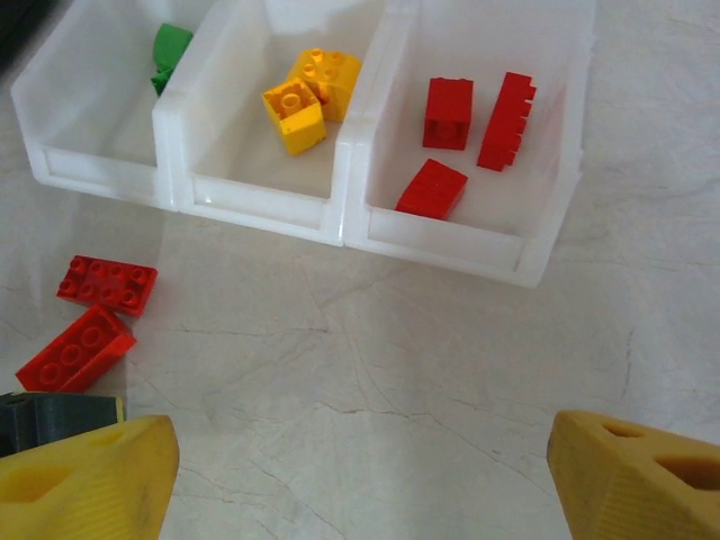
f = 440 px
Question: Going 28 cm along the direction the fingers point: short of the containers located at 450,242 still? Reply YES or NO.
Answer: NO.

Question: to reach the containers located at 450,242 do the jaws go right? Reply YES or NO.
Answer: YES.

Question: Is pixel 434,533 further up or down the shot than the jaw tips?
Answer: Down.

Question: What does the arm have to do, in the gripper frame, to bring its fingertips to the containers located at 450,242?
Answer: 5.4 cm to the right, 2.7 cm down and 17.4 cm forward.

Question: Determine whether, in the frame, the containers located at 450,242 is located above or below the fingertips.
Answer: Above.

